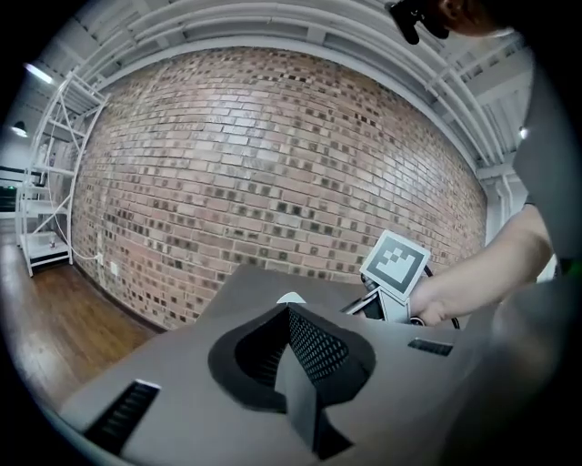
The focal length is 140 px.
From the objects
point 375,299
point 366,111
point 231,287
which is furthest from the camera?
point 366,111

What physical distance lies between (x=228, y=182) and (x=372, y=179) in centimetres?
81.5

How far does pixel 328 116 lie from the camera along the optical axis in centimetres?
68.1

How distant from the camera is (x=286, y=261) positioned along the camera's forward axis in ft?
2.285

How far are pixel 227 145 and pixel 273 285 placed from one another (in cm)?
72.8

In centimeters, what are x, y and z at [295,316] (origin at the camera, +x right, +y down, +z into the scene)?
(0.3, 6.3, 9.1)

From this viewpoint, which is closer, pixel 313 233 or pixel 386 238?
pixel 386 238

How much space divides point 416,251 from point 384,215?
0.770m

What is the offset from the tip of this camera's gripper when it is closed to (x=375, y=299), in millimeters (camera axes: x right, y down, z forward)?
(93, 30, 29)

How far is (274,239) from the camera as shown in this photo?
2.242 ft

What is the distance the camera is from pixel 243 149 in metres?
0.640

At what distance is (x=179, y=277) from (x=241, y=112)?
1.013m

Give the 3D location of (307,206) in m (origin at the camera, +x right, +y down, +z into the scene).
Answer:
(0.085, -0.125, 0.694)

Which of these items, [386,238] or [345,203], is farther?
[345,203]

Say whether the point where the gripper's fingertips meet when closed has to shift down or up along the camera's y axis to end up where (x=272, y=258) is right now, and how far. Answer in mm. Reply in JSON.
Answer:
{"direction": "down", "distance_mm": 88}

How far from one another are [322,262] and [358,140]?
772 mm

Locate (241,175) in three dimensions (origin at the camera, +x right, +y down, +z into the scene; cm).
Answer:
(-25.4, -28.2, 64.7)

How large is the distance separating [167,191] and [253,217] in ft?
1.746

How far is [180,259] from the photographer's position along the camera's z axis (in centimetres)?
62.9

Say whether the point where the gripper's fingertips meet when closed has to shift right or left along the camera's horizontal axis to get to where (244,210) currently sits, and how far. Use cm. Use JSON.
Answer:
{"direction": "left", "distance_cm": 24.3}

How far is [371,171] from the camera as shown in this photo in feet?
2.385

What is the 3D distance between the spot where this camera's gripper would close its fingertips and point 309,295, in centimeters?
37.4

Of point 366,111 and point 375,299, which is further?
point 366,111

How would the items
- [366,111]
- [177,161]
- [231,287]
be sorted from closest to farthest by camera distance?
[231,287], [177,161], [366,111]

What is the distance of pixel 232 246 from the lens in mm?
660

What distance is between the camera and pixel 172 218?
2.011 ft

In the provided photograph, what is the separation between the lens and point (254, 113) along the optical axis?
632 mm
